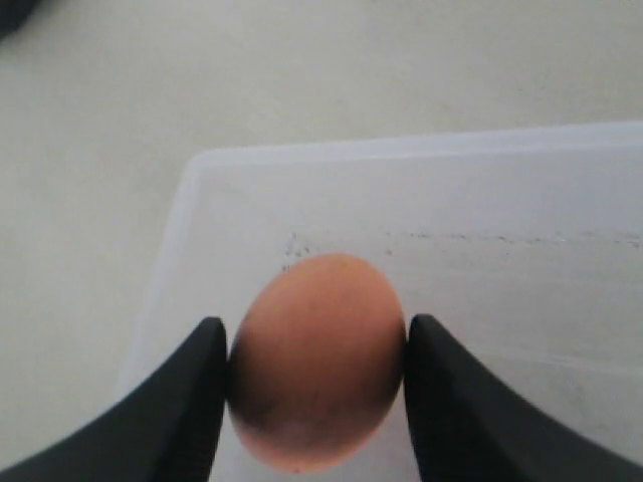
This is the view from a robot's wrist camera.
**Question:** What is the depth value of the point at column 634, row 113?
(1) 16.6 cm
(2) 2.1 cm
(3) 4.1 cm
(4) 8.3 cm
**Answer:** 1

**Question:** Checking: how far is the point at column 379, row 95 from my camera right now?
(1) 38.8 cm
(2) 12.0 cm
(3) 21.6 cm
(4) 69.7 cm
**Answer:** 3

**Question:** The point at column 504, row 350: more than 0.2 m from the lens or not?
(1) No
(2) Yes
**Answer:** 1

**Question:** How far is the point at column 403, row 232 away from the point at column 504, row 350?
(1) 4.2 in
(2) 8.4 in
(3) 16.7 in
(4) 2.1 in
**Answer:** 4

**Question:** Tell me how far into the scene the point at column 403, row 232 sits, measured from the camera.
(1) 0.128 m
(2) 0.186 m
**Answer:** 2

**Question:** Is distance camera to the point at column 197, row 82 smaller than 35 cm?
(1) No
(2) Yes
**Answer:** 2

